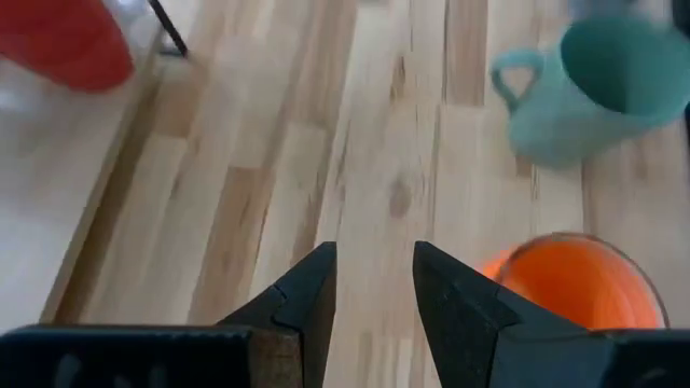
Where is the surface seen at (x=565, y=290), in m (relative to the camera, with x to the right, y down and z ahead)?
(0.134, 0.057, 0.213)

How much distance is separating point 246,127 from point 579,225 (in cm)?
30.1

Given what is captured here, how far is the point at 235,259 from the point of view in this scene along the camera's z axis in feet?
0.931

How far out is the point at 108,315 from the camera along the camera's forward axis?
27.1 cm

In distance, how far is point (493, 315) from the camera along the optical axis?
6.3 centimetres

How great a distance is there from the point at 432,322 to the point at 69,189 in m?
0.284

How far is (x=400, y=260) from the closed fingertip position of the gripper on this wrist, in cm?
18.0

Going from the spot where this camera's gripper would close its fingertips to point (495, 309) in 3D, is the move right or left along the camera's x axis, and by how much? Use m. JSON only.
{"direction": "right", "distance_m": 0.017}

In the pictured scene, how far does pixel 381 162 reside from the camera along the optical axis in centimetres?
30.8

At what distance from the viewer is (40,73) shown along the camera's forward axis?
256 millimetres

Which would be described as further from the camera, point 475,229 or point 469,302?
point 475,229

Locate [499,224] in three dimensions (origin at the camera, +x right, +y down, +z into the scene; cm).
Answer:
(12.7, 2.3, 29.2)

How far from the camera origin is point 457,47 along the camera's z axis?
0.342 meters

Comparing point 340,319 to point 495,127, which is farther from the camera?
point 495,127

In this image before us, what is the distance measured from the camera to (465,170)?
1.002 feet

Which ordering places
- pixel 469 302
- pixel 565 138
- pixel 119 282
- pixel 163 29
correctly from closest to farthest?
1. pixel 469 302
2. pixel 565 138
3. pixel 119 282
4. pixel 163 29

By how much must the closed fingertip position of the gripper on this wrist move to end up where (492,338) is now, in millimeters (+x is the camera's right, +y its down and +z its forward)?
(15, 6, -49)

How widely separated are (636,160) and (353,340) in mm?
293

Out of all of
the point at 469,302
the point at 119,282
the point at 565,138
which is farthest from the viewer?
the point at 119,282

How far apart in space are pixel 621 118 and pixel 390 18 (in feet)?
0.755

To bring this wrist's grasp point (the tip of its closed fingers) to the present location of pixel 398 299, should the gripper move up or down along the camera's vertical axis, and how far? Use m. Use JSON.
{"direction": "down", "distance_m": 0.061}

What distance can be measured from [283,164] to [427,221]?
0.134m

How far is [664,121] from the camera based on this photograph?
8.30 inches

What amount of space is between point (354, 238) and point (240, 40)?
0.750ft

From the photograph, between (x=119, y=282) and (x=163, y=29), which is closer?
(x=119, y=282)

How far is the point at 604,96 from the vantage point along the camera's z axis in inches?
11.22

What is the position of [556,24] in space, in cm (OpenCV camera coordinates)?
(21.2, -17.5, 35.0)
